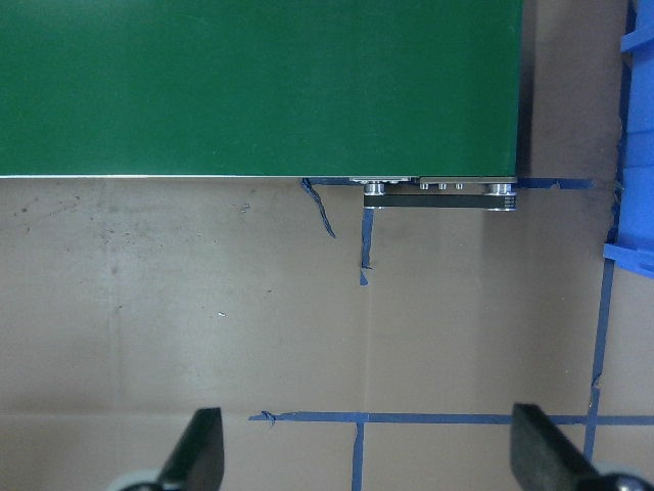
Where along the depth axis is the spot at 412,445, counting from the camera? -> roughly 488 mm
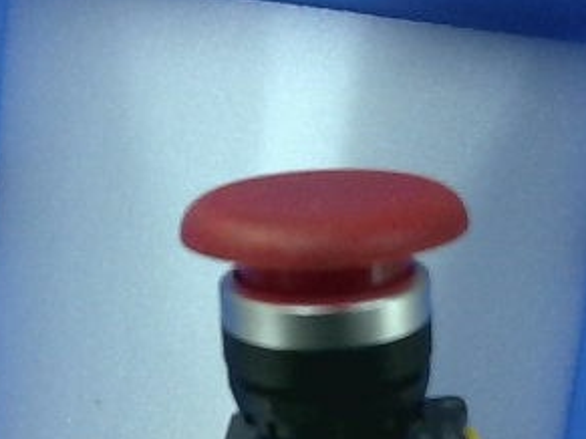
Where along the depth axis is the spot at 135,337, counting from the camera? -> roughly 265 mm
